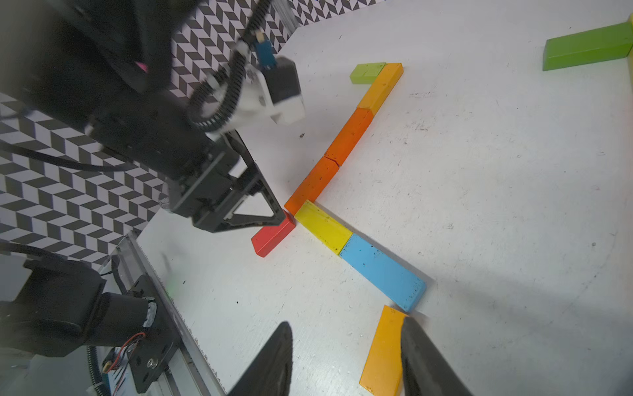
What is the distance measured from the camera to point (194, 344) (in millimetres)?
275

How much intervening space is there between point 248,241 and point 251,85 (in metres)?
0.195

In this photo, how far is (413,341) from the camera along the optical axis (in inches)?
3.06

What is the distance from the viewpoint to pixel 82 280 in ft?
0.892

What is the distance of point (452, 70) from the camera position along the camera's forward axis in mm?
297

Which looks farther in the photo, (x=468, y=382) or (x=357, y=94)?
(x=357, y=94)

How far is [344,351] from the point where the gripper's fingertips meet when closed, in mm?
120

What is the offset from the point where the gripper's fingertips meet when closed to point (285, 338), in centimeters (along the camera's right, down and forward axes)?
(-2.2, -0.3, -0.9)

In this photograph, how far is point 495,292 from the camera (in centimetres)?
16.7

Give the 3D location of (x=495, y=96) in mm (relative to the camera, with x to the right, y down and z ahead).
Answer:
(186, -113, 248)

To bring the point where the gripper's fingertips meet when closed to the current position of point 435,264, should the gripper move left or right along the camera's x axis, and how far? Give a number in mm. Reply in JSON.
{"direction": "right", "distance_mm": 88}

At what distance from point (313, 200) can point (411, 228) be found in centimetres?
13.1

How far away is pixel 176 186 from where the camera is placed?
18.5cm

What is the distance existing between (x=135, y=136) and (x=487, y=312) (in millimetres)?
280

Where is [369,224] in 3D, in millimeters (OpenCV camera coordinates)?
(45, 20, 241)

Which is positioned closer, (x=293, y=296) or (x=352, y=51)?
(x=293, y=296)

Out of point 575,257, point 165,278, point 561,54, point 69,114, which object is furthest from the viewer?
point 165,278

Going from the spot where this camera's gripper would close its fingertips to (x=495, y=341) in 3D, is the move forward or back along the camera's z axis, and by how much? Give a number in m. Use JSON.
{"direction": "forward", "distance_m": 0.060}

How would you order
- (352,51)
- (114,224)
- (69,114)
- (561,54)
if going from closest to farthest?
(69,114) < (561,54) < (352,51) < (114,224)

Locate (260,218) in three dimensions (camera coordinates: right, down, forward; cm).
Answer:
(-7.5, 1.4, 24.6)

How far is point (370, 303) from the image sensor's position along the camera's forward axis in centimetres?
20.2

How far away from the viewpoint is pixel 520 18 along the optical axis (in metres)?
0.288

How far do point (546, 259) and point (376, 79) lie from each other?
0.293 meters

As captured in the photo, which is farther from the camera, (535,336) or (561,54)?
(561,54)

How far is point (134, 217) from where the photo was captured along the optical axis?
21.26 inches

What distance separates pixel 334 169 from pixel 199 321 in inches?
10.00

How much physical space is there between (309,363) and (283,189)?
0.683 feet
